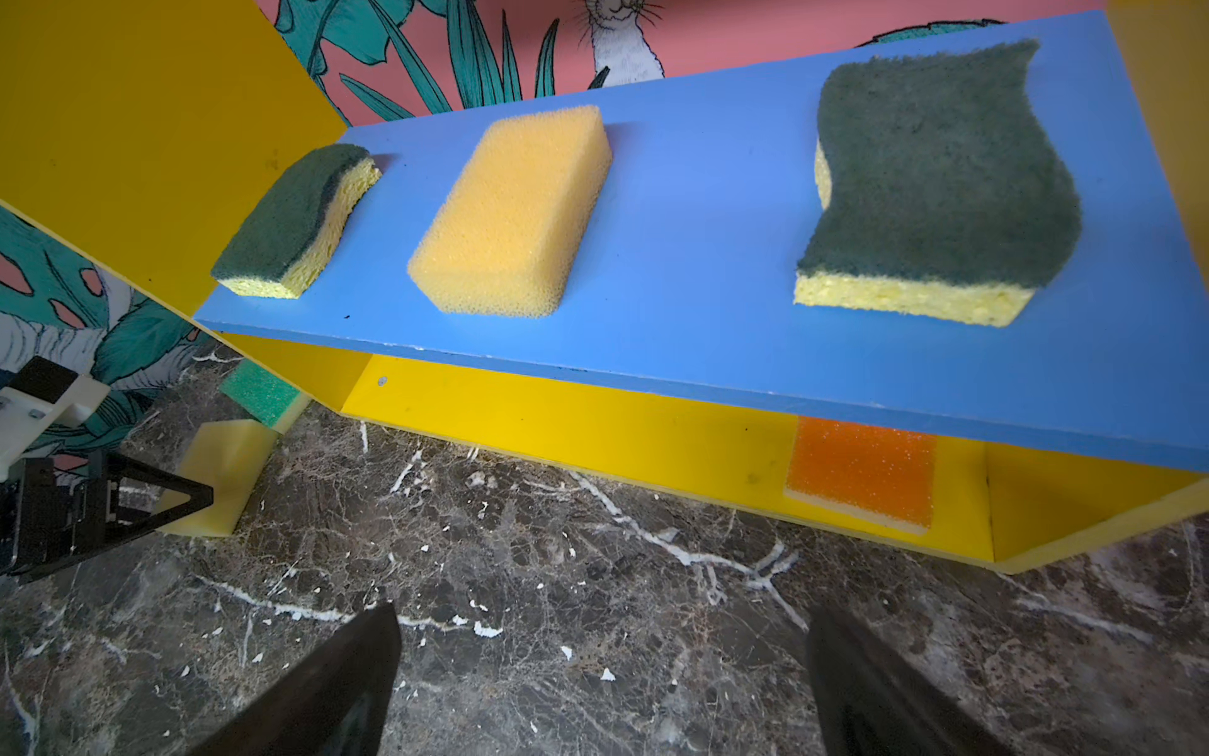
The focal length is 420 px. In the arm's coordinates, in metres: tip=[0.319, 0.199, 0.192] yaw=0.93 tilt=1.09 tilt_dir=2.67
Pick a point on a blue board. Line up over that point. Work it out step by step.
Blue board: at (677, 319)
Where the gripper would land: (689, 672)
Offset right in the image ≈ 0.026 m (measured in the arm's xy plane; from this camera angle, the point appears left of the landing spot)
Offset up in the image ≈ 0.108 m
Image right, in the arm's axes = (cos(yaw), sin(yaw)) = (cos(0.93), sin(0.93)) = (0.598, 0.802)
Image up, in the arm's axes = (-sin(yaw), cos(yaw)) = (-0.802, 0.598)
Move = offset right · image right + offset up · image up = 0.026 · (0.598, 0.802) + 0.108 · (-0.802, 0.598) = (-0.071, 0.085) m
New position = tip + move = (0.319, 0.199) + (-0.071, 0.085) = (0.248, 0.284) m
Length of the move = √((-0.071)² + 0.085²) = 0.111 m
Lined up to begin with (within 0.02 m)? 0.111 ≥ 0.02, so no
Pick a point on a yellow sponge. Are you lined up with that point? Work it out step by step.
Yellow sponge: at (493, 258)
Where the gripper would land: (689, 672)
Offset right in the image ≈ -0.047 m
Offset up in the image ≈ 0.136 m
Image right, in the arm's axes = (cos(yaw), sin(yaw)) = (cos(0.93), sin(0.93)) = (0.598, 0.802)
Image up, in the arm's axes = (-sin(yaw), cos(yaw)) = (-0.802, 0.598)
Move = offset right · image right + offset up · image up = -0.047 · (0.598, 0.802) + 0.136 · (-0.802, 0.598) = (-0.137, 0.044) m
New position = tip + move = (0.319, 0.199) + (-0.137, 0.044) = (0.182, 0.243) m
Length of the move = √((-0.137)² + 0.044²) = 0.144 m
Lined up (within 0.02 m)? 0.144 ≥ 0.02, so no
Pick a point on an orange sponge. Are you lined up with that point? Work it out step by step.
Orange sponge: at (858, 468)
Where the gripper would land: (689, 672)
Offset right in the image ≈ 0.106 m
Offset up in the image ≈ 0.085 m
Image right, in the arm's axes = (cos(yaw), sin(yaw)) = (cos(0.93), sin(0.93)) = (0.598, 0.802)
Image up, in the arm's axes = (-sin(yaw), cos(yaw)) = (-0.802, 0.598)
Move = offset right · image right + offset up · image up = 0.106 · (0.598, 0.802) + 0.085 · (-0.802, 0.598) = (-0.005, 0.136) m
New position = tip + move = (0.319, 0.199) + (-0.005, 0.136) = (0.314, 0.335) m
Length of the move = √((-0.005)² + 0.136²) = 0.136 m
Lined up (within 0.02 m)? 0.136 ≥ 0.02, so no
